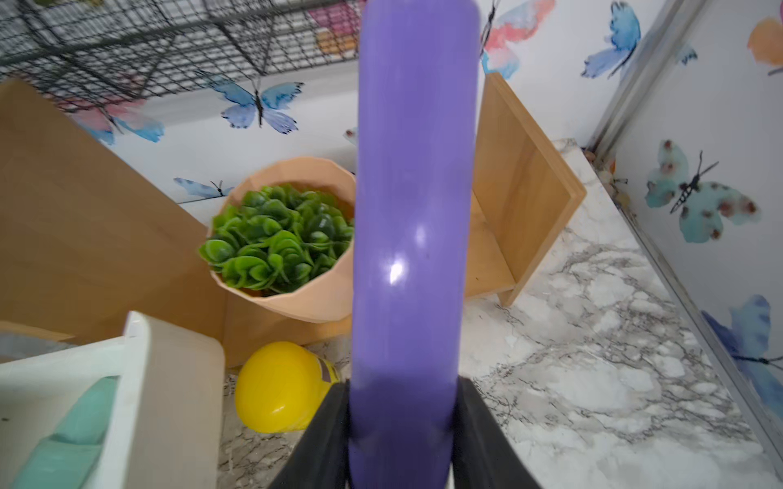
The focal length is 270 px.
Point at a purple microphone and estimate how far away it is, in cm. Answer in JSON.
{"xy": [411, 203], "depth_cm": 6.8}
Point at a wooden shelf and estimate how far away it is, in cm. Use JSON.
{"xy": [525, 181], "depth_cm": 23.8}
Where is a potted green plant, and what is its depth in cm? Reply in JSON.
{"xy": [279, 241], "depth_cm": 21.1}
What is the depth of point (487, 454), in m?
0.065
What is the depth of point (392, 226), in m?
0.069
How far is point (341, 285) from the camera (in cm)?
22.8
